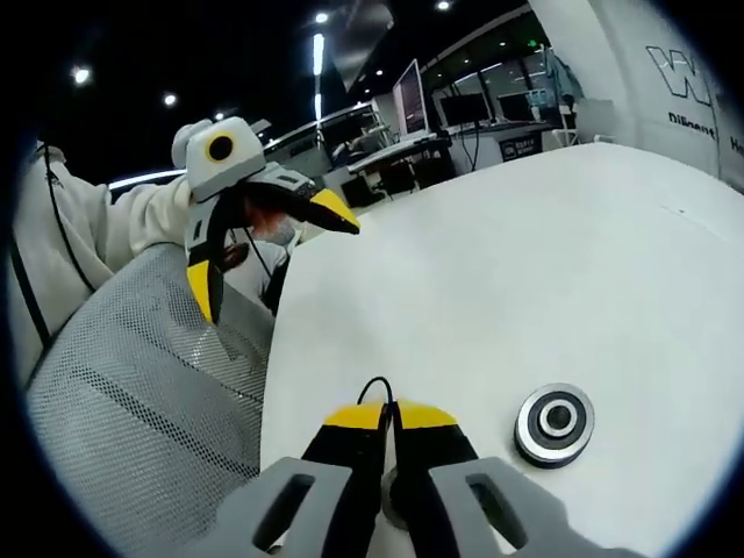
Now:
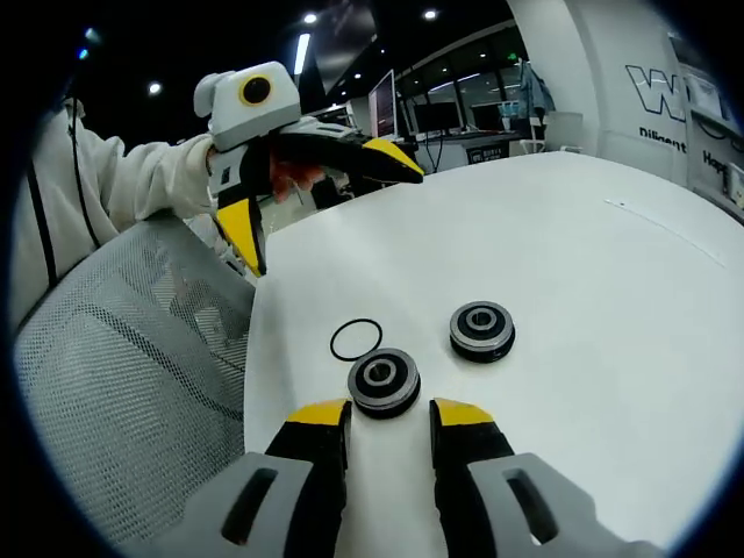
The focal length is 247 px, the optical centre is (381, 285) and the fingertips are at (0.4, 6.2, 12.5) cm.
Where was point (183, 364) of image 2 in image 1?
[188, 424]
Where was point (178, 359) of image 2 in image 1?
[182, 421]
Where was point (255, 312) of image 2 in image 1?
[275, 337]
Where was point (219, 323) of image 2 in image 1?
[234, 350]
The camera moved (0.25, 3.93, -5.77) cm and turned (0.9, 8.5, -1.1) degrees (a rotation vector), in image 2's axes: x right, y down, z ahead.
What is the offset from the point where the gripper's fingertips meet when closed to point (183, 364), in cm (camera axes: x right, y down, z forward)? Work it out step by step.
Same point in image 1: (188, 424)
Lens distortion: too large to triangulate
Depth by eye ~ 17.0 cm
Right of the camera ~ -19.0 cm
Down from the camera ~ 7.5 cm
From the fingertips = (right, down, depth) - fingertips = (-19.0, 7.5, 17.0) - (0.4, 6.2, 12.5) = (-19.4, 1.3, 4.5) cm
Would closing now pinch that exact spot? no
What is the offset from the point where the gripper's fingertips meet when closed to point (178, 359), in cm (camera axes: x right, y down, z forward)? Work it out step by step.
Same point in image 1: (182, 421)
Lens distortion: too large to triangulate
Depth by eye ~ 16.7 cm
Right of the camera ~ -19.3 cm
Down from the camera ~ 7.0 cm
From the fingertips = (right, down, depth) - fingertips = (-19.3, 7.0, 16.7) - (0.4, 6.2, 12.5) = (-19.7, 0.8, 4.2) cm
Would closing now pinch that exact spot? no
